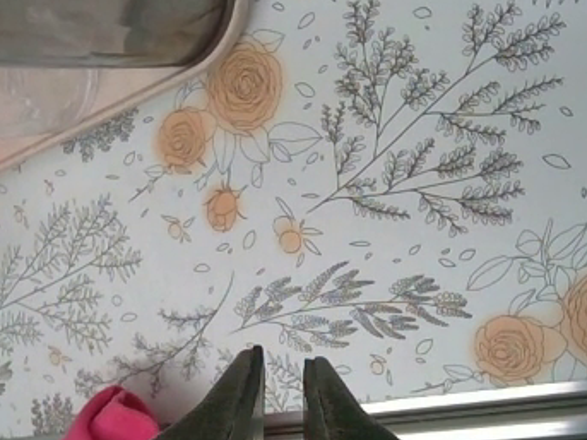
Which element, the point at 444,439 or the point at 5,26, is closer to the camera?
the point at 5,26

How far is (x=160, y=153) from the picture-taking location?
0.331 m

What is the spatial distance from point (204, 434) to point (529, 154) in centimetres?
19.4

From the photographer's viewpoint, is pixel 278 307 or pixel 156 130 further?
pixel 156 130

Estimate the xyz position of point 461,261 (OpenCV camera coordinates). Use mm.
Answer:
(66, 17, 266)

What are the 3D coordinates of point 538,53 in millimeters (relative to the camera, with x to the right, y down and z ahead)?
(88, -59, 248)

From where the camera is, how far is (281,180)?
301mm

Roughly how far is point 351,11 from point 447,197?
0.278ft

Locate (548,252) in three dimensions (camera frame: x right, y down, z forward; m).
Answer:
(0.095, 0.012, 0.251)

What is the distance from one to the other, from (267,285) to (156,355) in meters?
0.079

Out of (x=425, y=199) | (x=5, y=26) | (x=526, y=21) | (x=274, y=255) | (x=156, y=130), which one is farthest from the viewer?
(x=156, y=130)

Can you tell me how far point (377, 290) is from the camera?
0.284 metres

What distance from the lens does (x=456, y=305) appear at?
268 mm

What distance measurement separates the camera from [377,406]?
28.8 cm

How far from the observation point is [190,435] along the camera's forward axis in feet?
0.310

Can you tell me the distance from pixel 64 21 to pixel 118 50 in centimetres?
3.6

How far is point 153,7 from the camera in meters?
0.252

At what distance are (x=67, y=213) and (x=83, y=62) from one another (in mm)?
138

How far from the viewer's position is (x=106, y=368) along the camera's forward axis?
36.1 cm

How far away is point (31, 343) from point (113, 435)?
4.26 inches

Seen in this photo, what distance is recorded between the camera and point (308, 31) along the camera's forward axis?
28.9 cm

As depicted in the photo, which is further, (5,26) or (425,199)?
(425,199)

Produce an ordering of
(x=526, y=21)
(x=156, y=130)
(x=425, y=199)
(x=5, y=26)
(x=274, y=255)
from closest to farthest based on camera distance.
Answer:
1. (x=5, y=26)
2. (x=526, y=21)
3. (x=425, y=199)
4. (x=274, y=255)
5. (x=156, y=130)
